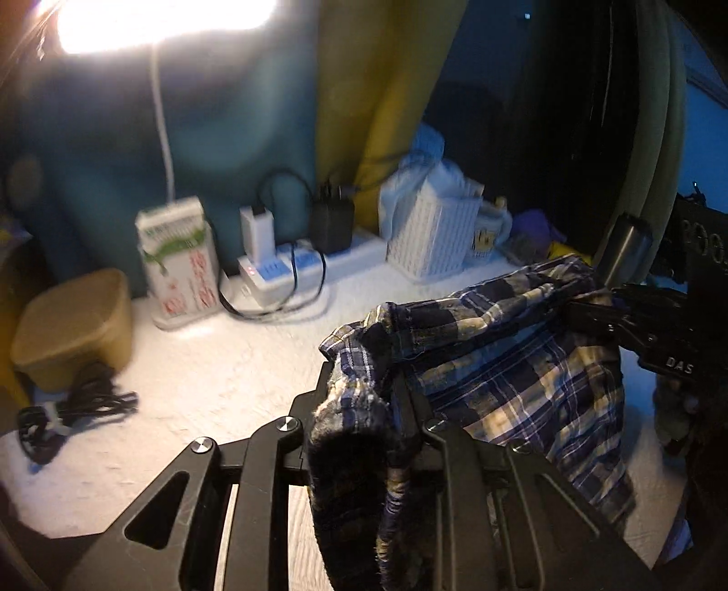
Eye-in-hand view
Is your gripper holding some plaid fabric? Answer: Yes, it is.
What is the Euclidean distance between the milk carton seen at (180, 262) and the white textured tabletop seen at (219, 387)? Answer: approx. 119 mm
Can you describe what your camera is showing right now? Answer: Black grippers are handling a dark plaid cloth over a white table that also holds a carton, a power strip with chargers, a white basket and a coiled black cable, with curtains behind.
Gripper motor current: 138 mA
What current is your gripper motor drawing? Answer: My gripper motor is drawing 138 mA.
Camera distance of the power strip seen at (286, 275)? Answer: approx. 297 mm
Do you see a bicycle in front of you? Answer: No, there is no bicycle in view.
